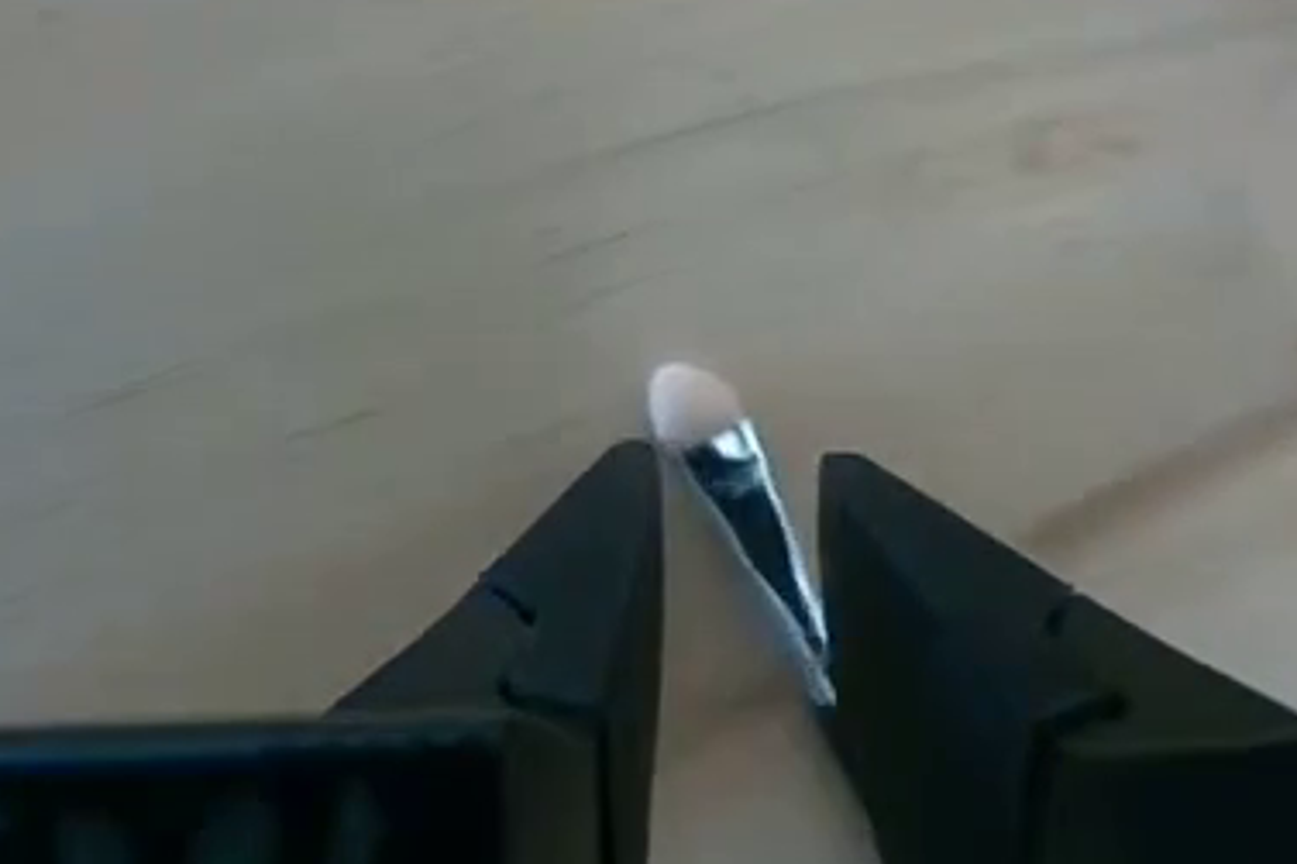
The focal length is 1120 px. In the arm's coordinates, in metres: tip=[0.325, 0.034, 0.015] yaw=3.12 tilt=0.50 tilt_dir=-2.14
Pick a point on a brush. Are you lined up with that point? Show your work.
Brush: at (700, 428)
Where the gripper would land: (724, 489)
Offset right in the image ≈ -0.002 m
Offset up in the image ≈ 0.007 m
Image right, in the arm's axes = (cos(yaw), sin(yaw)) = (cos(3.12), sin(3.12)) = (-1.000, 0.022)
Image up, in the arm's axes = (-sin(yaw), cos(yaw)) = (-0.022, -1.000)
Move = offset right × image right + offset up × image up = -0.002 × (-1.000, 0.022) + 0.007 × (-0.022, -1.000) = (0.002, -0.007) m
Goal = tip + move = (0.325, 0.034) + (0.002, -0.007) = (0.327, 0.027) m
Length of the move = √(0.002² + (-0.007)²) = 0.007 m
Lined up (within 0.02 m)? 0.007 < 0.02, so yes
